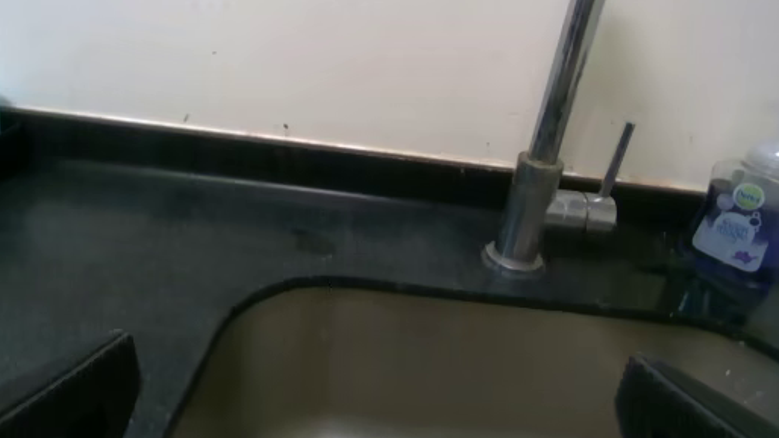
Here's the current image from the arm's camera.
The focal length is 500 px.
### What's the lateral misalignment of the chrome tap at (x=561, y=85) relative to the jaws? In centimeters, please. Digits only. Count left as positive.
-11.3

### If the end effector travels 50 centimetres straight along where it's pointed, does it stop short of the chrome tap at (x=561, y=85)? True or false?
False

